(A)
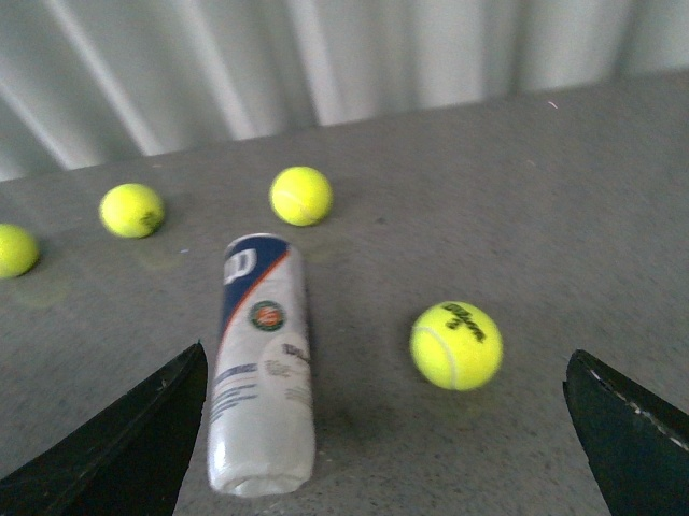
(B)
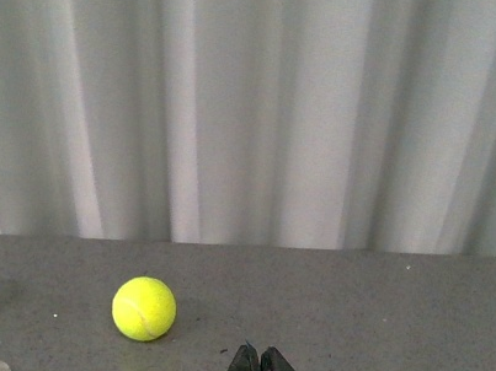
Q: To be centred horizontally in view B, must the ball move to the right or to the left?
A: right
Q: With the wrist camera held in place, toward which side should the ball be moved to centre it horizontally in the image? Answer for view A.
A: left
